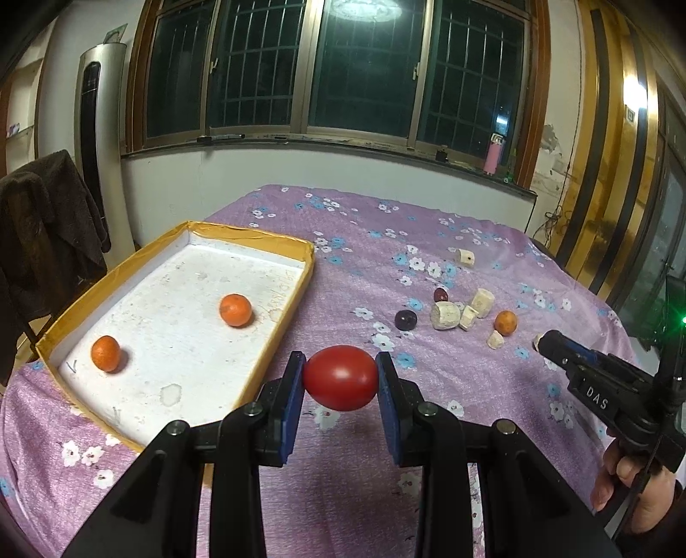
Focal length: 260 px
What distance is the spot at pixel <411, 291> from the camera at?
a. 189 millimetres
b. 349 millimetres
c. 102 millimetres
b. 349 millimetres
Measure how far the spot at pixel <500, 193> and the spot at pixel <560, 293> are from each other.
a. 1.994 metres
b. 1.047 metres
b. 1.047 metres
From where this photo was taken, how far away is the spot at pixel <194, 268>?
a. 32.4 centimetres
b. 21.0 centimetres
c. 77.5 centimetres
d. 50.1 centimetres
a. 32.4 centimetres
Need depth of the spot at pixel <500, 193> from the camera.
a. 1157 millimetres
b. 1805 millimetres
a. 1157 millimetres
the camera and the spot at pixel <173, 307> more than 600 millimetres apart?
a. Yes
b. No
b. No
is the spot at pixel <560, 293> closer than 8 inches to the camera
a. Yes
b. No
b. No
